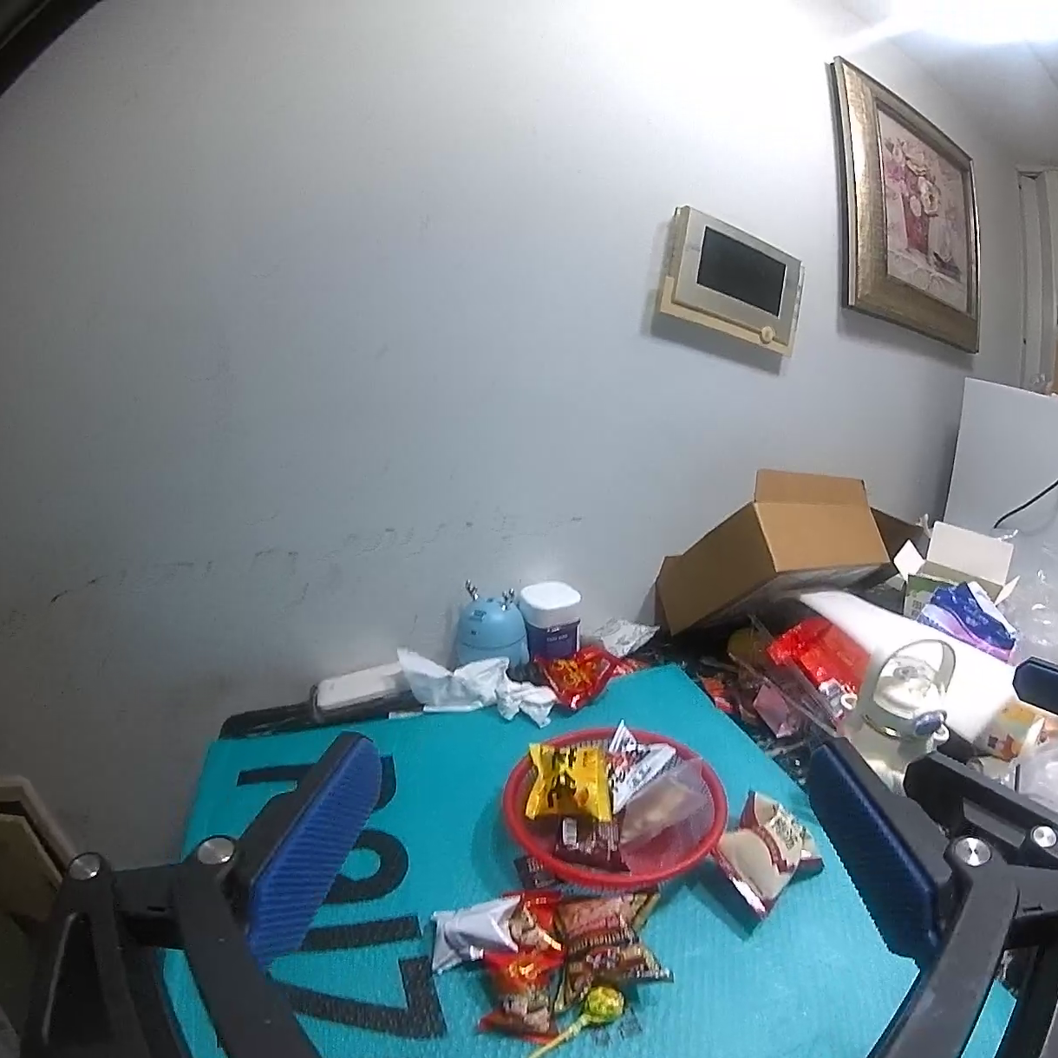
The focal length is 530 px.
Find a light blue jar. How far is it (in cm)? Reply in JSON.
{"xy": [490, 631], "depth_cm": 60.1}
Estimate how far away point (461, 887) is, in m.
0.372
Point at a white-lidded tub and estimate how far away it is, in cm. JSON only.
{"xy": [551, 618], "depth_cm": 63.8}
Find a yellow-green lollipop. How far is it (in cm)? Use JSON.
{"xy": [603, 1007], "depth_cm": 26.4}
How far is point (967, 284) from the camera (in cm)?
78.9
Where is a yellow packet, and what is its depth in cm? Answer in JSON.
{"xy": [568, 781], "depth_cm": 41.2}
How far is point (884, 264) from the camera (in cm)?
67.6
